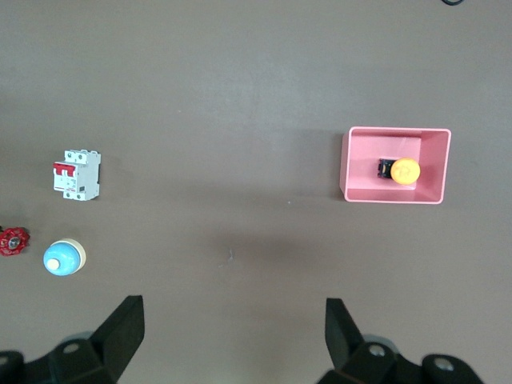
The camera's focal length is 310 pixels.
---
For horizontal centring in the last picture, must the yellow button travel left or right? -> Left
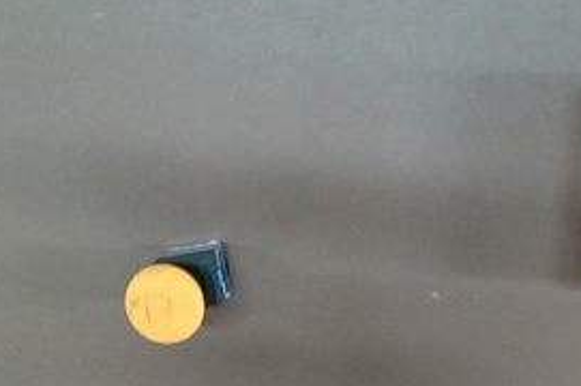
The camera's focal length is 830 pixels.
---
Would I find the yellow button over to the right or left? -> Left
